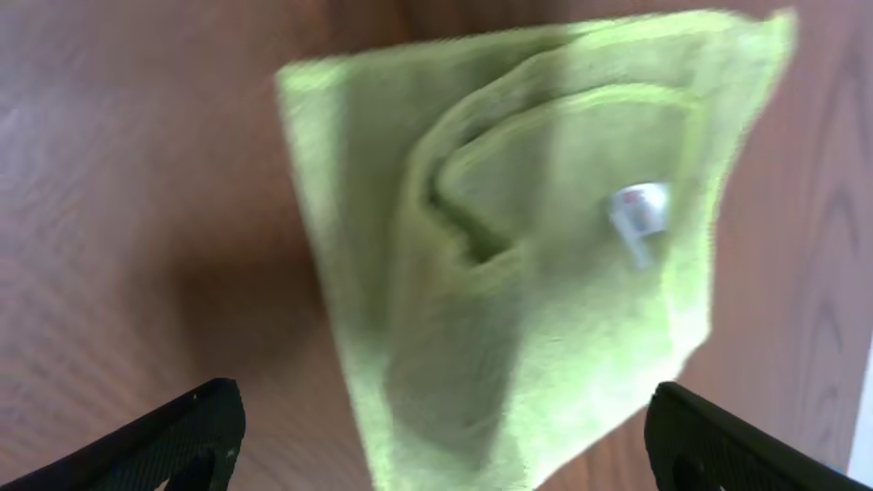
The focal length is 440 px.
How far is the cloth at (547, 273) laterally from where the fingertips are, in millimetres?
35 millimetres to the right or so.

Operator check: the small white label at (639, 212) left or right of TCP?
Confirmed: right.

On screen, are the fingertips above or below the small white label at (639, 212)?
In the image, the fingertips are below the small white label at (639, 212).

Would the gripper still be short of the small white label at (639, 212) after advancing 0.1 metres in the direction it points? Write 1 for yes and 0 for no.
0

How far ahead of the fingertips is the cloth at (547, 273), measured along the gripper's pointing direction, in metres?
About 0.054 metres, forward only.

